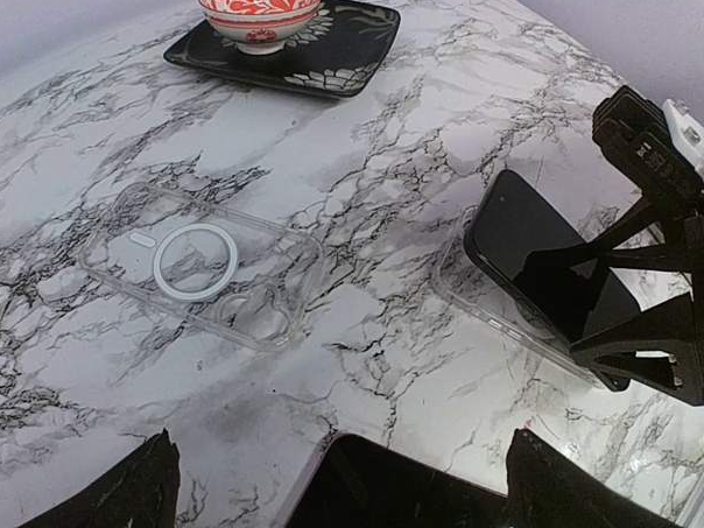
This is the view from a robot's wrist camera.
In this view, are the fingertips located to the left of the ringed case at pixel <197, 265>? Yes or no?
No
Pretend the robot grabs the ringed case at pixel <197, 265> and brings it to the black plate at pixel <343, 56>. Does the gripper carry it left or right in the frame?
right
compared to the ringed case at pixel <197, 265>, is the black plate at pixel <343, 56> closer to or farther from the camera?
farther
Destination is the ringed case at pixel <197, 265>. Moving the red-patterned bowl at pixel <261, 1> there: closer to the camera or farther from the camera?
closer
As seen in the picture, which way should the gripper move horizontally to make room between itself and the red-patterned bowl at pixel <261, 1>?
right
